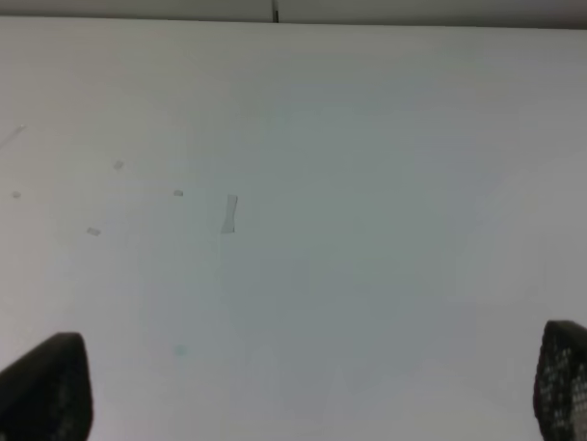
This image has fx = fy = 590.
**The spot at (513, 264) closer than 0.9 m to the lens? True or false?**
True

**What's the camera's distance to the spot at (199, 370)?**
About 0.396 m

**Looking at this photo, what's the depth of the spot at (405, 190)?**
About 0.499 m

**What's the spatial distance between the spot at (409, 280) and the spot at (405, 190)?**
About 0.092 m

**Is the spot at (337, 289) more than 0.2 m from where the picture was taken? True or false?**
True

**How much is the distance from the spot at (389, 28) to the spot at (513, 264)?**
About 0.331 m

